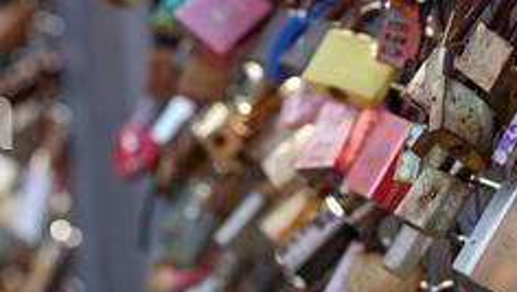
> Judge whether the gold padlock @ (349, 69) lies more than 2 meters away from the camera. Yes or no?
No.
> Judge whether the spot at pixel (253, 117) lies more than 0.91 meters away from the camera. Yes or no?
Yes.
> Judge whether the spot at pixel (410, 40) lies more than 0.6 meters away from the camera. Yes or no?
Yes.
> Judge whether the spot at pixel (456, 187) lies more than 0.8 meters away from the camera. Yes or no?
Yes.
